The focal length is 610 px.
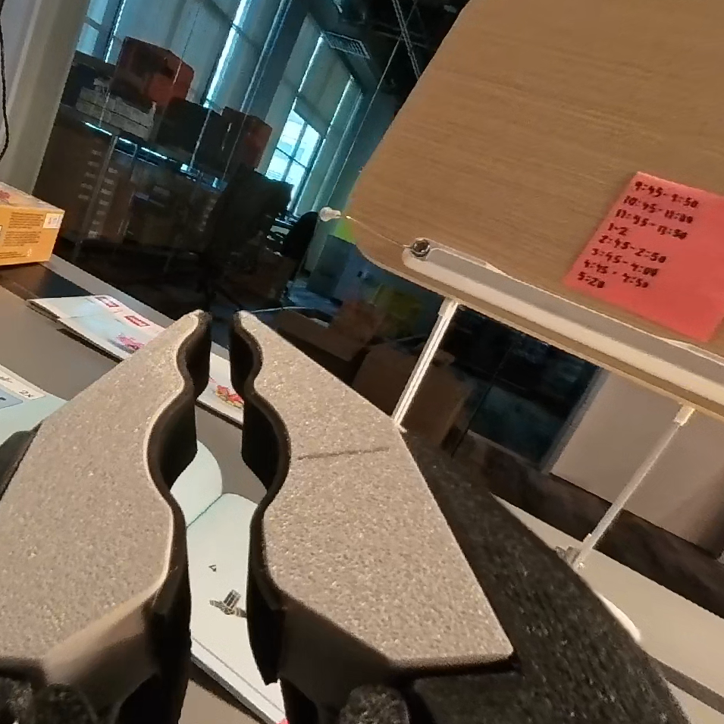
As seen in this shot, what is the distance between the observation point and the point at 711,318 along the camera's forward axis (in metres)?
0.38

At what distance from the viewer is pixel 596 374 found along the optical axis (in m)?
4.02

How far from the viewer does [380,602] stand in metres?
0.07

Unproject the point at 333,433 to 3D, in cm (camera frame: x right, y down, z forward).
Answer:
(-0.6, 1.1, 9.7)

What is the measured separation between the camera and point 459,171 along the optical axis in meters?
0.43

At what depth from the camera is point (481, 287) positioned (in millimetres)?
397

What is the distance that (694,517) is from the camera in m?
3.94

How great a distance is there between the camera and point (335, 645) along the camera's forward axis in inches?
2.65

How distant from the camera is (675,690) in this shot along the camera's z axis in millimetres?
391

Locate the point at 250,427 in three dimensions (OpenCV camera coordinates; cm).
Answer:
(-2.0, 1.1, 10.3)

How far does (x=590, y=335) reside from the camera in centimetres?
37.8
